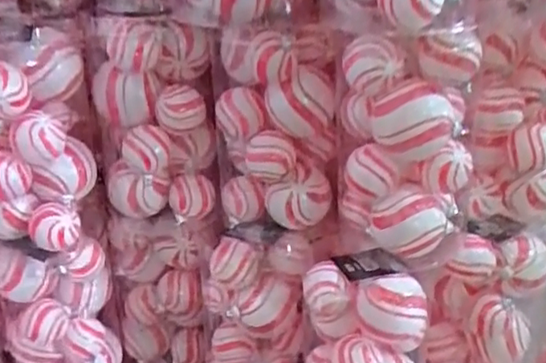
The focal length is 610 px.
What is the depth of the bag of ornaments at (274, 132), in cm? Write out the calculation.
Edge pixels: (302, 26), (312, 242)
True span ≈ 21.9 cm
Span in the image = sqrt((312 - 302)^2 + (242 - 26)^2) = 216 px
Distance = focal length * true span / span in the image = 610 * 21.9 / 216 = 61.8 cm
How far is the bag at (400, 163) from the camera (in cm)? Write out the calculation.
Edge pixels: (423, 34), (409, 271)
True span ≈ 21.4 cm
Span in the image = sqrt((423 - 409)^2 + (271 - 34)^2) = 237 px
Distance = focal length * true span / span in the image = 610 * 21.4 / 237 = 55.1 cm
